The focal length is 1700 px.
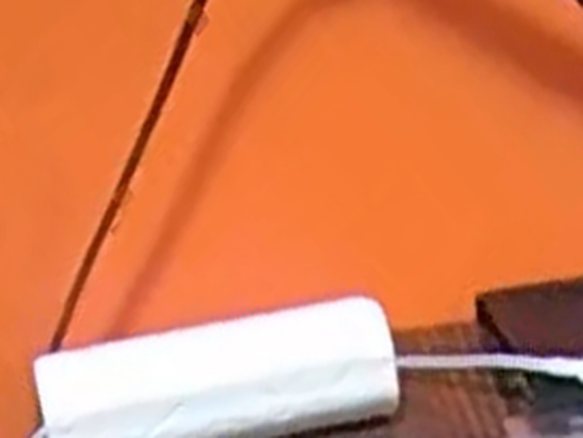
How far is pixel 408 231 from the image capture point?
54.6 centimetres

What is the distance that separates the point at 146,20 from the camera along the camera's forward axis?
1.892 feet

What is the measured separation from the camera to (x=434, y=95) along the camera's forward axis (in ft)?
1.735

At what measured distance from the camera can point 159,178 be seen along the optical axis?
521 millimetres

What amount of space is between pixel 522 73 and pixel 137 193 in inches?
4.90

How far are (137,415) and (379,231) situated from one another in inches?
4.51

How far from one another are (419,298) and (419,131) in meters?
0.058

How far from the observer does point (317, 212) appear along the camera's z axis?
1.770ft

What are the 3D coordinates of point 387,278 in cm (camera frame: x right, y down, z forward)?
(3.1, 1.9, 55.1)

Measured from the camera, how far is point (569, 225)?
1.816ft

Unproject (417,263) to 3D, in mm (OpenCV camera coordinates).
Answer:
(41, 15, 551)

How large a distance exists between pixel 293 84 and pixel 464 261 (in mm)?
85

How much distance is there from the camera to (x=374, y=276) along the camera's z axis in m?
0.551

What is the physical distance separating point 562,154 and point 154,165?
0.130 metres

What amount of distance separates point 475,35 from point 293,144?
6.5 cm

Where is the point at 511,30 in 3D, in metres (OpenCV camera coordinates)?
(0.067, -0.057, 0.522)

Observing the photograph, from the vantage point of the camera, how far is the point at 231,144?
1.723 ft

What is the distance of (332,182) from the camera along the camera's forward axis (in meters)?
0.536
